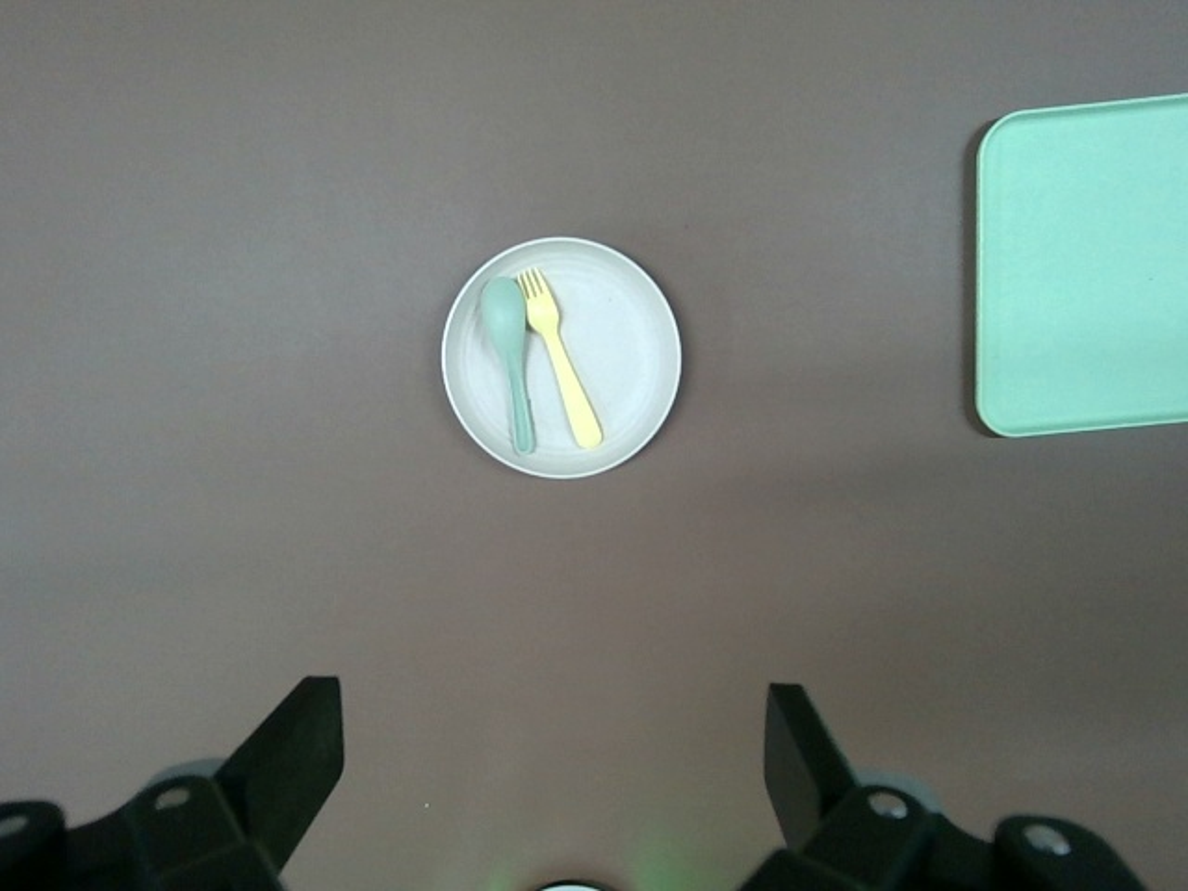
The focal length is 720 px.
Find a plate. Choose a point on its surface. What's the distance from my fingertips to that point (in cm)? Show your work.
Where the fingertips would meet: at (554, 725), depth ≈ 16.4 cm
Plate: at (632, 335), depth ≈ 61.6 cm
Forward = object depth − fingertip depth = 61.6 − 16.4 = 45.2 cm
Right of the fingertips ≈ 3.8 cm
Down from the fingertips ≈ -16.3 cm
Straight-line distance = √(forward² + right² + down²) = √(45.2² + 3.8² + (-16.3)²) = 48.2 cm
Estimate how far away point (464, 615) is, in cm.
66.4
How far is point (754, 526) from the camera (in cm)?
64.6
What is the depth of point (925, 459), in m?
0.63
